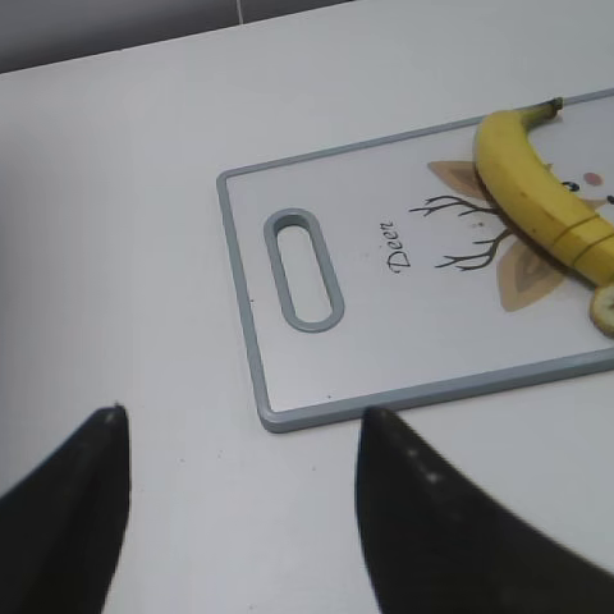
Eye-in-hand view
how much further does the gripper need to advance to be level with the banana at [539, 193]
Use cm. 28.0 centimetres.
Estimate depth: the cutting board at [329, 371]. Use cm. 36.6 centimetres.
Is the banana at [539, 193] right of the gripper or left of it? Right.
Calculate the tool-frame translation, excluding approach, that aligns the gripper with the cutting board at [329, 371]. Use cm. 5.6 centimetres to the right, 10.5 centimetres down.
